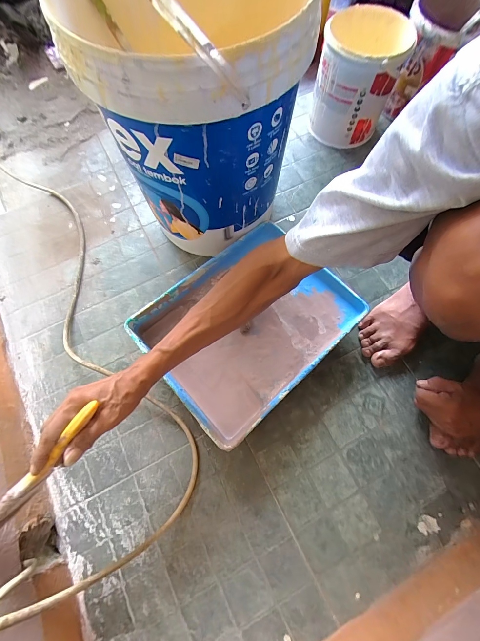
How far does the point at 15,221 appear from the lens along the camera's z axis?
0.660m

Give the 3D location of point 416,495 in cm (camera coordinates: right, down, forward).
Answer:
(29.6, 29.2, 46.3)

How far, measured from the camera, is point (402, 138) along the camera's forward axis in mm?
197

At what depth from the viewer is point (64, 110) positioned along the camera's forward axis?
904 mm

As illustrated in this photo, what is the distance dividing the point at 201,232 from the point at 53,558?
1.967ft

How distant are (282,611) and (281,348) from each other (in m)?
0.398

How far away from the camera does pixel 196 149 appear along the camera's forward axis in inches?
13.77

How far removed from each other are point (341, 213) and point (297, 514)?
0.465 m

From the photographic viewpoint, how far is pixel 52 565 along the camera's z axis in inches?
16.38

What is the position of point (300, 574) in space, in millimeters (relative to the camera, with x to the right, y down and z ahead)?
(94, 394, 429)

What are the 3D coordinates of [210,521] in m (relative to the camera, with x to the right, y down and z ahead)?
(-0.049, 0.329, 0.453)

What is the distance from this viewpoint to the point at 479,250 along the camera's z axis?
0.171 meters

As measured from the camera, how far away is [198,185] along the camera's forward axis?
407 mm

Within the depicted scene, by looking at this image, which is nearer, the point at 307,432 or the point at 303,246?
the point at 303,246

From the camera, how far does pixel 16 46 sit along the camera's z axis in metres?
0.990

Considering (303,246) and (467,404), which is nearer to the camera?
(303,246)

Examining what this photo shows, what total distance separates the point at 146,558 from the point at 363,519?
35.5 cm

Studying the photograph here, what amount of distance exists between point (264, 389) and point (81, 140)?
964mm

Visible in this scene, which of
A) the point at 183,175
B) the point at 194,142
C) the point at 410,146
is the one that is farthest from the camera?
the point at 183,175

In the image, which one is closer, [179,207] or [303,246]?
[303,246]

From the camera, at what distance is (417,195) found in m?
0.202

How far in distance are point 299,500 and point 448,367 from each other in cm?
36.9

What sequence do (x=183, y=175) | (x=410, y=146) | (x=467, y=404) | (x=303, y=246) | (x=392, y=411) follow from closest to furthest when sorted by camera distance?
(x=410, y=146) < (x=303, y=246) < (x=183, y=175) < (x=467, y=404) < (x=392, y=411)
